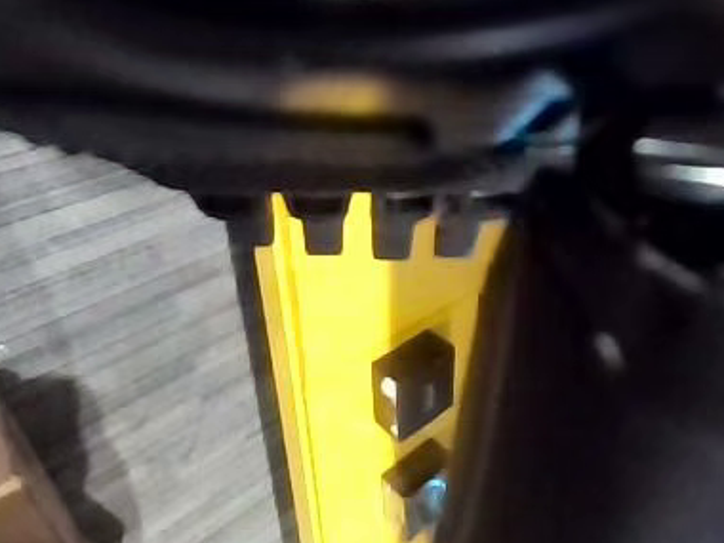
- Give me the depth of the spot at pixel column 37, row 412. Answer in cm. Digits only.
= 75.7
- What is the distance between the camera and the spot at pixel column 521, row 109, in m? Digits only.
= 0.052
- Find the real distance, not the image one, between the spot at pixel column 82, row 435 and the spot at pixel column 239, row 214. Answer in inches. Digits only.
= 33.0
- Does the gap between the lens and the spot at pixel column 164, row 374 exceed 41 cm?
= yes
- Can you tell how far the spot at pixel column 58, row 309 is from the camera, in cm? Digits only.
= 72.7
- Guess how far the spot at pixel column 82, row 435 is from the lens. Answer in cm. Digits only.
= 81.2
